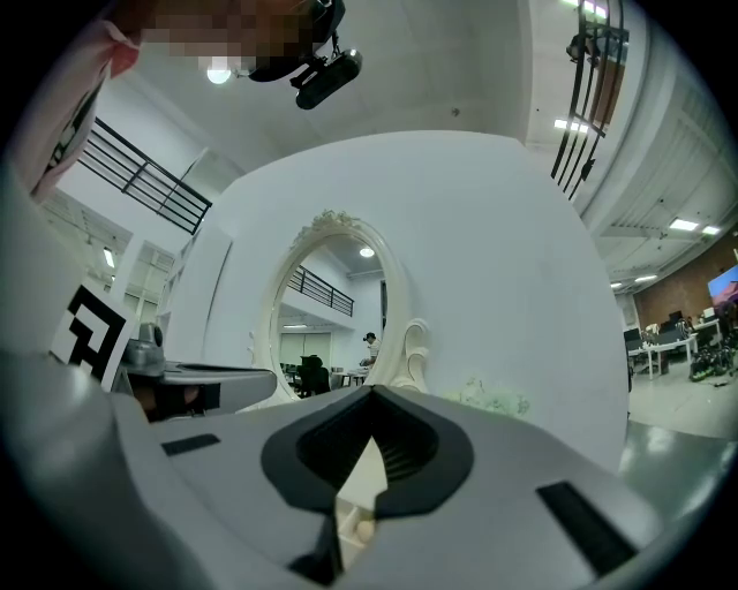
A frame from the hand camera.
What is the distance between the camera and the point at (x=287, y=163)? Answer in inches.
49.3 in
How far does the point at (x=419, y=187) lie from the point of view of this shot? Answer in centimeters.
56.8 cm
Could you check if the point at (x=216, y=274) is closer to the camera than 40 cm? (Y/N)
N
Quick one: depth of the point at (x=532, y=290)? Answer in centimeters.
33.7 cm
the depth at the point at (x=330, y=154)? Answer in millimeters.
969 mm
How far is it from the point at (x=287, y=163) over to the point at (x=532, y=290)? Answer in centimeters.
189.8 cm
